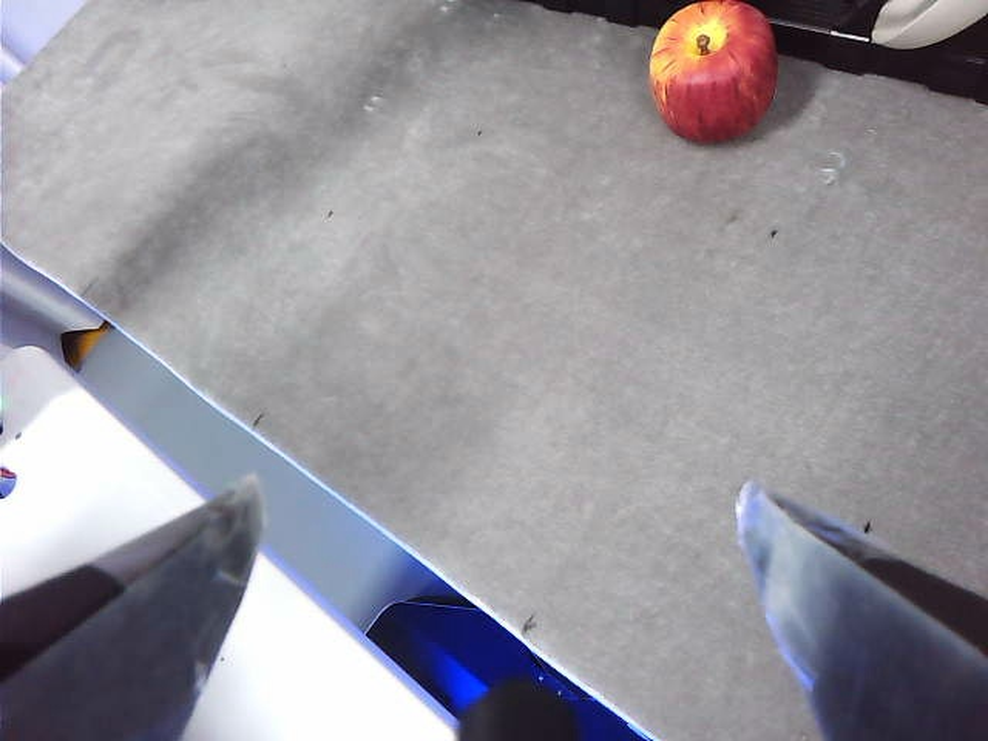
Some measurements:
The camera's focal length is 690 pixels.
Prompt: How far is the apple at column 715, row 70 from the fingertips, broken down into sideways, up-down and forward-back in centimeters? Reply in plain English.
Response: The move is 11.1 cm right, 8.6 cm up and 28.5 cm forward.

